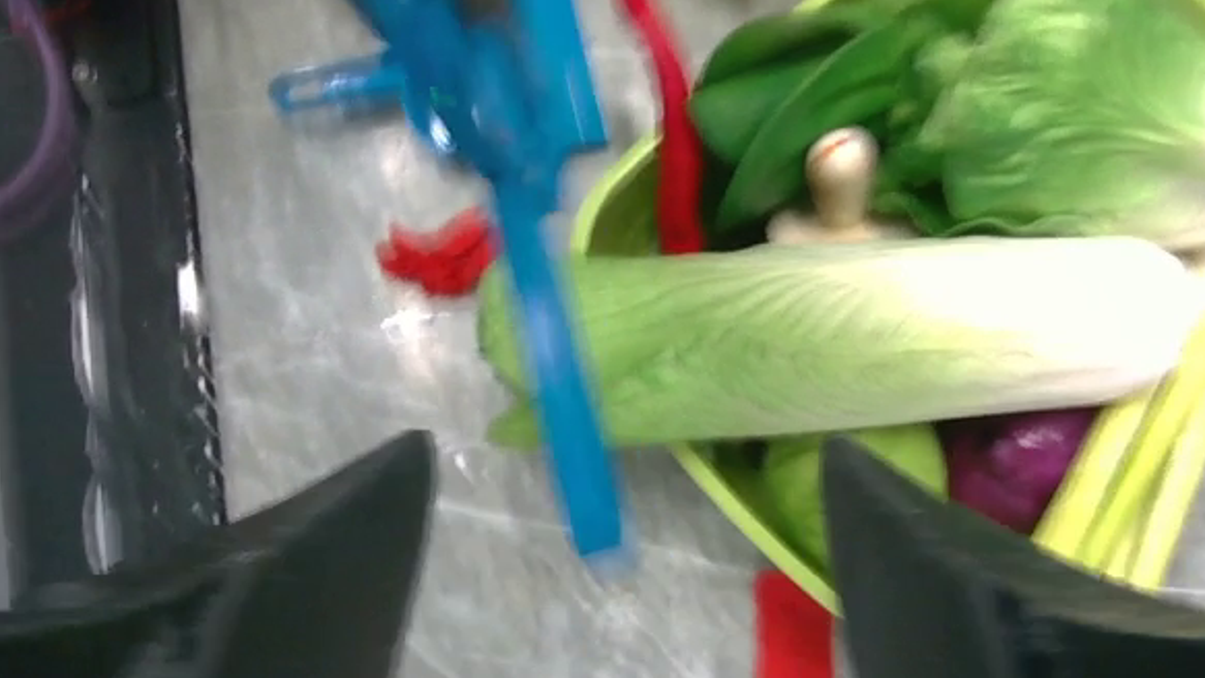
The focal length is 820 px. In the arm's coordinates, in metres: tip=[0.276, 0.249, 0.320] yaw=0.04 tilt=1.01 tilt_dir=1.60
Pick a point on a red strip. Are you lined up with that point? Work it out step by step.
Red strip: at (794, 629)
Going straight down, the gripper lands at: (633, 461)
Error right in the picture ≈ 0.089 m
Error up in the picture ≈ -0.091 m
Picture right, in the arm's axes = (cos(yaw), sin(yaw)) = (cos(0.04), sin(0.04)) = (0.999, 0.040)
Picture up, in the arm's axes = (-sin(yaw), cos(yaw)) = (-0.040, 0.999)
Move = error right × picture right + error up × picture up = 0.089 × (0.999, 0.040) + (-0.091) × (-0.040, 0.999) = (0.093, -0.087) m
Goal = tip + move = (0.276, 0.249) + (0.093, -0.087) = (0.369, 0.162) m
Distance to move = √(0.093² + (-0.087)²) = 0.127 m
Lined up (within 0.02 m)? 0.127 ≥ 0.02, so no
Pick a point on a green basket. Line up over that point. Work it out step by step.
Green basket: at (616, 220)
Going straight down, the gripper lands at: (633, 461)
Error right in the picture ≈ -0.009 m
Error up in the picture ≈ 0.120 m
Picture right, in the arm's axes = (cos(yaw), sin(yaw)) = (cos(0.04), sin(0.04)) = (0.999, 0.040)
Picture up, in the arm's axes = (-sin(yaw), cos(yaw)) = (-0.040, 0.999)
Move = error right × picture right + error up × picture up = -0.009 × (0.999, 0.040) + 0.120 × (-0.040, 0.999) = (-0.014, 0.120) m
Goal = tip + move = (0.276, 0.249) + (-0.014, 0.120) = (0.262, 0.369) m
Distance to move = √((-0.014)² + 0.120²) = 0.121 m
Lined up to begin with (within 0.02 m)? 0.121 ≥ 0.02, so no
